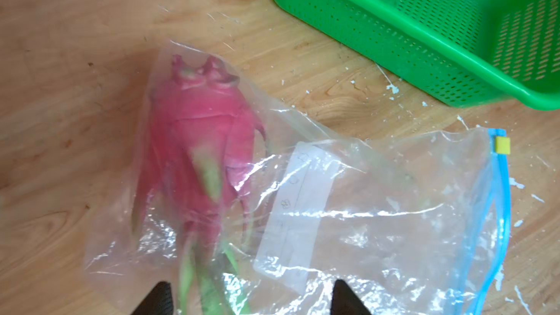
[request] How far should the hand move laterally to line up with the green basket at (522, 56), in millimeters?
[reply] Right 339 mm.
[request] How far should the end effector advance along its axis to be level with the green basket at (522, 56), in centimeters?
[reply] 27 cm.
